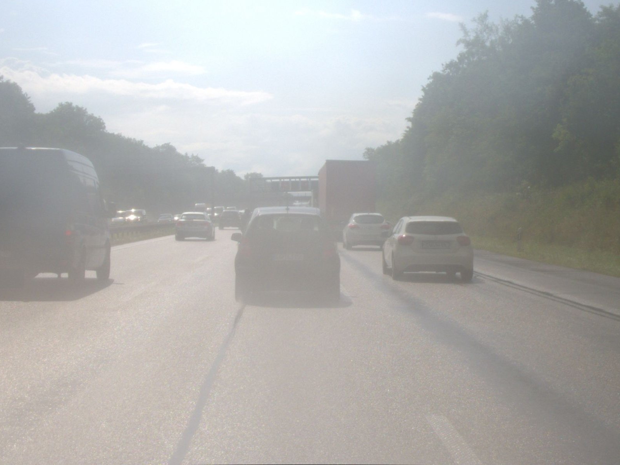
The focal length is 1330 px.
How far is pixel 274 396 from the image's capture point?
35.9 feet

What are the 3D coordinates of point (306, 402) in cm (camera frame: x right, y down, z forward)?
(-3, 131, 1031)

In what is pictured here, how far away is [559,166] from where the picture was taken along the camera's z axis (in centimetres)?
7927

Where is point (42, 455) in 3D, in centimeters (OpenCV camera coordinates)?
(-165, 136, 816)

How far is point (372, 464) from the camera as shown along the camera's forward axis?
809cm

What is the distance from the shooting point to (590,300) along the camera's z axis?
22.7 meters

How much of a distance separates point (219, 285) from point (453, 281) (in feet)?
17.1

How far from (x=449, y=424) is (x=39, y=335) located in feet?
24.7

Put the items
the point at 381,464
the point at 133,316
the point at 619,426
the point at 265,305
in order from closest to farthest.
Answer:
1. the point at 381,464
2. the point at 619,426
3. the point at 133,316
4. the point at 265,305

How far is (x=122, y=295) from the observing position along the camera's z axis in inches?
905

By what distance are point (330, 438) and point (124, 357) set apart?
5.15 metres

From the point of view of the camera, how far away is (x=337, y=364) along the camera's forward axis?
12998 mm

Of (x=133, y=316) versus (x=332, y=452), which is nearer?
(x=332, y=452)

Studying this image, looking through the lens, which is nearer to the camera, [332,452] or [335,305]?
[332,452]

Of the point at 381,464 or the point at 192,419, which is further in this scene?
the point at 192,419

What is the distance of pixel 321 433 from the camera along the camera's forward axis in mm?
8918

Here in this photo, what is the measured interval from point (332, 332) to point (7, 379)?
5314 mm

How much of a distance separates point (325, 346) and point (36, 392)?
440 cm

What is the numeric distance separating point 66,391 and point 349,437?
117 inches

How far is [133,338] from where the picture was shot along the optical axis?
15396 mm

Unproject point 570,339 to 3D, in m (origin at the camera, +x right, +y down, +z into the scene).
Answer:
(3.08, 1.25, 15.73)

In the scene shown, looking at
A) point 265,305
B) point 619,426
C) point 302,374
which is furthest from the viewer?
point 265,305

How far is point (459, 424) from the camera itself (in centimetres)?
955
